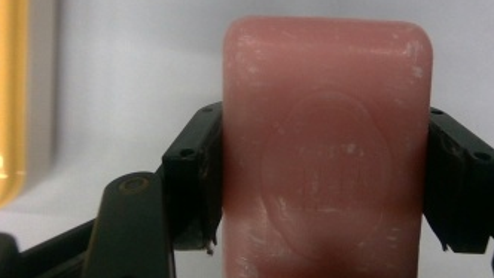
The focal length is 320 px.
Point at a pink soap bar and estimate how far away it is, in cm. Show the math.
Position in the image: (326, 101)
Edge pixels: (225, 153), (424, 153)
Apparent span = 424 − 225 = 199 px
Real span ≈ 4.7 cm
Distance from the camera = focal length × real span ÷ apparent span = 320 × 4.7 ÷ 199 = 7.6 cm
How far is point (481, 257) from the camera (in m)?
0.204
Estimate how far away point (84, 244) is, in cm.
6.1
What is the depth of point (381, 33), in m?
0.072
